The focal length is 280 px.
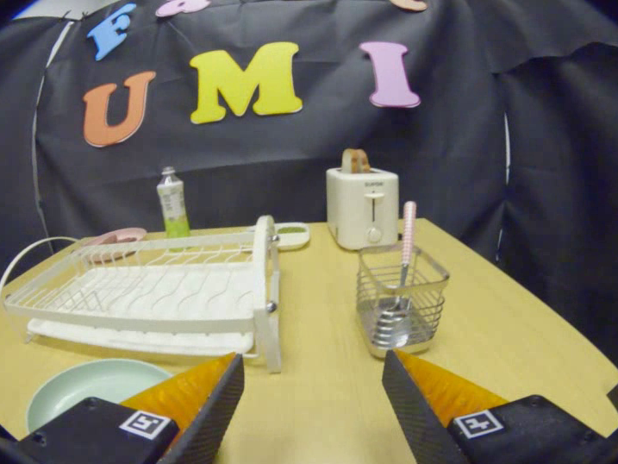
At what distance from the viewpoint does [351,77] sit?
705mm

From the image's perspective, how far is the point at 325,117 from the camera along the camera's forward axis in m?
0.74

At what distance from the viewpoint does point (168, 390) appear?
0.296 feet

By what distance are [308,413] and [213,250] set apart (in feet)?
1.41

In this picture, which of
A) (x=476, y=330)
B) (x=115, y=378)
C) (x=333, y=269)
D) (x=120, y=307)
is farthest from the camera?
(x=333, y=269)

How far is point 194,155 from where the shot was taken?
756mm

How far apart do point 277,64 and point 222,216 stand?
1.857 ft

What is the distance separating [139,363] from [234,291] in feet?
0.64

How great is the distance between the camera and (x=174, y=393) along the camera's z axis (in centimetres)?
8.8

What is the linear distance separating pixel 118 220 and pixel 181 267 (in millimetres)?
564

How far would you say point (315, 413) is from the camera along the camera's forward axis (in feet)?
0.59

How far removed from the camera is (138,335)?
25.8 cm

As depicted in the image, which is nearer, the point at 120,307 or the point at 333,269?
the point at 120,307

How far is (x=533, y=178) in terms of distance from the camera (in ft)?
2.12

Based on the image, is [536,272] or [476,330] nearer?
[476,330]

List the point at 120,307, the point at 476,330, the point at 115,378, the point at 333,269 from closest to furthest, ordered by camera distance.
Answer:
the point at 115,378
the point at 476,330
the point at 120,307
the point at 333,269

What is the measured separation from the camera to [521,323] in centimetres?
25.0

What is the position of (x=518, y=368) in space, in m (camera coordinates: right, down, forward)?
(0.210, 0.152, 0.182)

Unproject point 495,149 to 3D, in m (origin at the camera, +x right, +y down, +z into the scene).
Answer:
(0.628, -0.336, 0.750)

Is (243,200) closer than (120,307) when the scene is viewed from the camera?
No

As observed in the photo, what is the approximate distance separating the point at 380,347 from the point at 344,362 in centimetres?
4.0

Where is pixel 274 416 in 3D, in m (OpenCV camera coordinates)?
(-0.030, 0.171, 0.176)

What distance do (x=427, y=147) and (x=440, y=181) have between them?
129 mm
